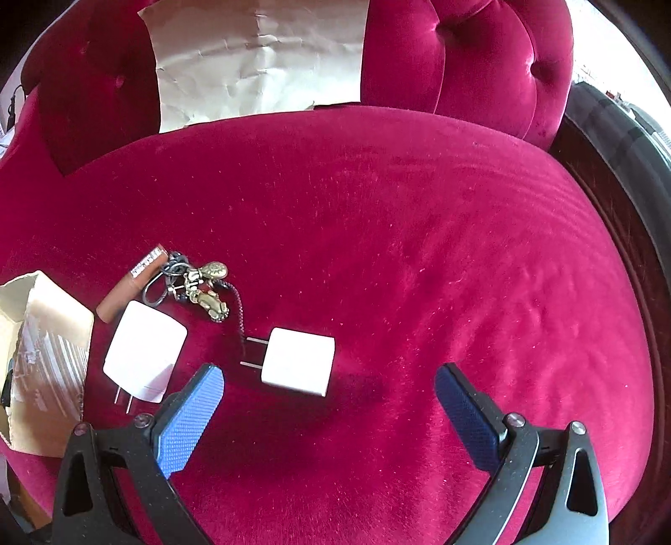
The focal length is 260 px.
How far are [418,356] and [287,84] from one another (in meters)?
0.355

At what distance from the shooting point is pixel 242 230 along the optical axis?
0.576ft

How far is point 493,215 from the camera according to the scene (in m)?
0.185

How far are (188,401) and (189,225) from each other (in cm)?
15.1

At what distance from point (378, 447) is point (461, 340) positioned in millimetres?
79

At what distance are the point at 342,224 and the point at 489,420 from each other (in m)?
0.149

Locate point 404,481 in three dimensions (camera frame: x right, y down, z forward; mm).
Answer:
(38, 100, 104)

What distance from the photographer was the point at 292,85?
0.864ft

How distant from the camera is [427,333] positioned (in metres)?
0.142

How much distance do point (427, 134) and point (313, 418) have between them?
0.979ft

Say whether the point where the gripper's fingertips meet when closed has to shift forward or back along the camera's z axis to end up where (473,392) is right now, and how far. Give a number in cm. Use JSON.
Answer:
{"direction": "back", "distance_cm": 4.8}

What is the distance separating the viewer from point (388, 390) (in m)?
0.128

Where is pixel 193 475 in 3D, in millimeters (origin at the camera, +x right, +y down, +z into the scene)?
(-77, 103, 100)

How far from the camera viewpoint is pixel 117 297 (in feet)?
0.449

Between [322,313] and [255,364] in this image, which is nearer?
[255,364]

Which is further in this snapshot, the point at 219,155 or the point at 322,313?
the point at 219,155

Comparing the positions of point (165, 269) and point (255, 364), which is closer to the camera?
point (255, 364)

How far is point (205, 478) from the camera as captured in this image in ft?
0.329

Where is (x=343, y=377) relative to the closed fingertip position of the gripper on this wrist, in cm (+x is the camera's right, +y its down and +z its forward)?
(0.5, 1.0, 0.2)

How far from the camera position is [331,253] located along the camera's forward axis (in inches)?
6.51

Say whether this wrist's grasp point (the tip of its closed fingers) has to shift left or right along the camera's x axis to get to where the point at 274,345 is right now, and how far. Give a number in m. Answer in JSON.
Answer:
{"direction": "left", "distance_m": 0.027}

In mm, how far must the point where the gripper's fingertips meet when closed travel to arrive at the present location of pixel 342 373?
10

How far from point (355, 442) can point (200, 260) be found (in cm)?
15.2

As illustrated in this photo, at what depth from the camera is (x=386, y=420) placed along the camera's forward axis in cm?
12.0

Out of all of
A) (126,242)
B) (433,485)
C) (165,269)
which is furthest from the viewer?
(126,242)

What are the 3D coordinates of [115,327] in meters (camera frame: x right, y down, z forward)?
(-0.157, 0.028, 0.138)

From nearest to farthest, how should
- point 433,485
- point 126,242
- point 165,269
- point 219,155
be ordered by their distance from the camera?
point 433,485, point 165,269, point 126,242, point 219,155
